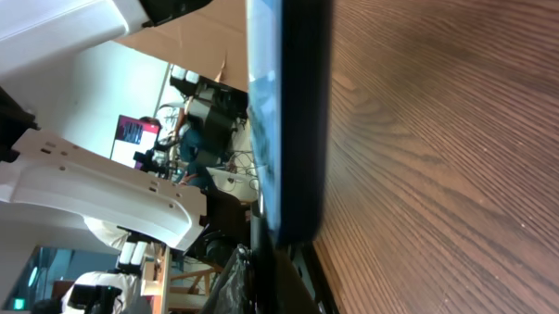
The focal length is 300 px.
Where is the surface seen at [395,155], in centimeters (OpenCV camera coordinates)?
(12.7, -0.2, 33.3)

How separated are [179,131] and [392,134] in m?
3.407

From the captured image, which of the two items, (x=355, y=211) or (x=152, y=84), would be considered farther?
(x=152, y=84)

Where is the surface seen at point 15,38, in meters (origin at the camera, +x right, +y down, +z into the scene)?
(-0.181, -0.081, 0.197)

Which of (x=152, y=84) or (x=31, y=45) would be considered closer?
(x=31, y=45)

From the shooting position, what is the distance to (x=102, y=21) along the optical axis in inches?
7.86

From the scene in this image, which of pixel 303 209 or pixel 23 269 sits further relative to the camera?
pixel 23 269

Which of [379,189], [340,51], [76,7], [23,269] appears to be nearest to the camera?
[76,7]

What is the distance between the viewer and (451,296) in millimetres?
243

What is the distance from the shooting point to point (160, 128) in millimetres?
3103

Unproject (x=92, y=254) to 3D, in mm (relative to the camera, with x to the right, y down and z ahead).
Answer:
(-2489, 1295, 3895)

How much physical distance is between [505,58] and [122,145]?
10.300 ft

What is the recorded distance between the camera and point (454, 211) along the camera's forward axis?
258 mm

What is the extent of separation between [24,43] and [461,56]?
362 millimetres

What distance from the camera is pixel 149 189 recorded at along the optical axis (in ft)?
1.067

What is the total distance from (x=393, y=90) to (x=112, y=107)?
3.966 metres

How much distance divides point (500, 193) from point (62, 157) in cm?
38.0

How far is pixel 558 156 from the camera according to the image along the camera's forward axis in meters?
0.205

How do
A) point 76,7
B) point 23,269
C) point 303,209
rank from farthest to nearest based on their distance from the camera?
1. point 23,269
2. point 76,7
3. point 303,209

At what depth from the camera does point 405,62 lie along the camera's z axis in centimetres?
35.6

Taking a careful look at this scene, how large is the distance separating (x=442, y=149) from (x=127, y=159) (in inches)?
120.59

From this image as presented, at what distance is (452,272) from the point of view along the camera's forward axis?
0.811ft

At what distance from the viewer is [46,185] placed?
0.877 feet
